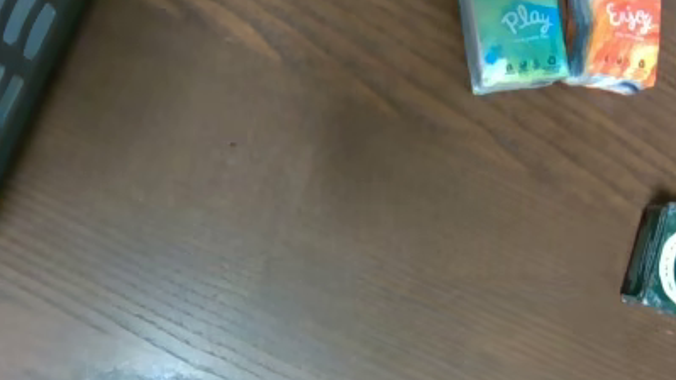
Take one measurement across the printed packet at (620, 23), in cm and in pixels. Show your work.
Physical span ~ 5.1 cm
Opposite edges: (571, 23), (659, 23)
Apparent span = 659 - 571 = 88 px
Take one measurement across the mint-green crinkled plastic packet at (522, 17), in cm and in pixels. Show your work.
Physical span ~ 5.3 cm
Opposite edges: (462, 25), (560, 13)
Apparent span = sqrt((560 - 462)**2 + (25 - 13)**2) = 99 px
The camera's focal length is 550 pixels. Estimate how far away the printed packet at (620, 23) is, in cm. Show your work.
Distance from the camera = focal length * physical span / apparent span = 550 * 5.1 / 88 = 31.9 cm
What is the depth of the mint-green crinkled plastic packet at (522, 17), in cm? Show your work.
Distance from the camera = focal length * physical span / apparent span = 550 * 5.3 / 99 = 29.4 cm
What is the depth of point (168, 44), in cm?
30.9
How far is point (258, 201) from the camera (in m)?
0.318
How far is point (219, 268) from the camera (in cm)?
31.6
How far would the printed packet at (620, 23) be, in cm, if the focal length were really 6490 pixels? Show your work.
Distance from the camera = focal length * physical span / apparent span = 6490 * 5.1 / 88 = 376.1 cm
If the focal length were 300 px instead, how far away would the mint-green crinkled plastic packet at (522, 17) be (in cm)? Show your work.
Distance from the camera = focal length * physical span / apparent span = 300 * 5.3 / 99 = 16.1 cm
